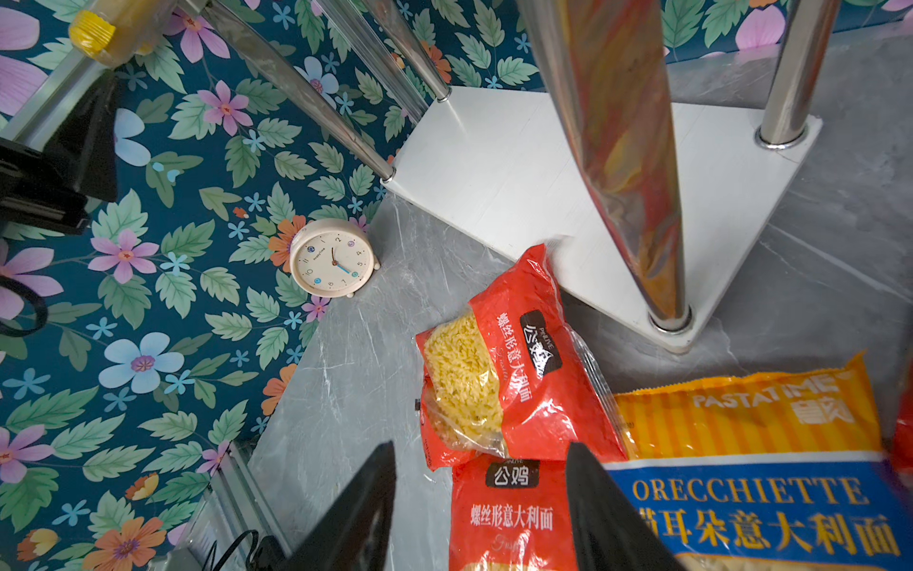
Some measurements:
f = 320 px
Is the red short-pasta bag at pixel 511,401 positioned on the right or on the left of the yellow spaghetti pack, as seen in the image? left
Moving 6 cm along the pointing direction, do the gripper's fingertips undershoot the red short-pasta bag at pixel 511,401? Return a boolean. True
